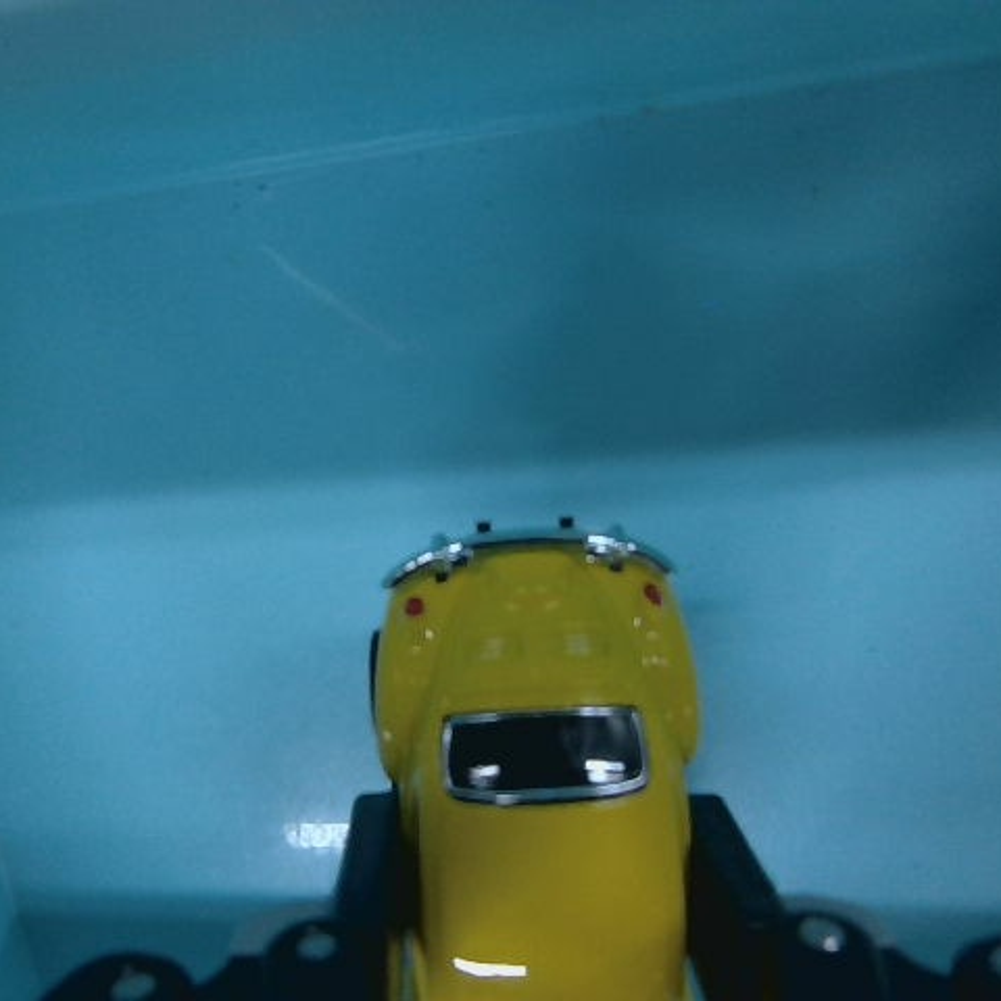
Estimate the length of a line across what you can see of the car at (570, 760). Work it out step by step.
Real span ≈ 4.2 cm
Endpoints: (382, 760), (689, 760)
Span in pixels = 689 − 382 = 307 px
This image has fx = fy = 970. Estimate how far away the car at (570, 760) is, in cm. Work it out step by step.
Depth = focal length × real span / span in pixels = 970 × 4.2 / 307 = 13.3 cm
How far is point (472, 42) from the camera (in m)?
0.125
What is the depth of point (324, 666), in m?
0.204
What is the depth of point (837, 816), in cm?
19.1
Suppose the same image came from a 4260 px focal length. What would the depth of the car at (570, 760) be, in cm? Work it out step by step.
Depth = focal length × real span / span in pixels = 4260 × 4.2 / 307 = 58.3 cm
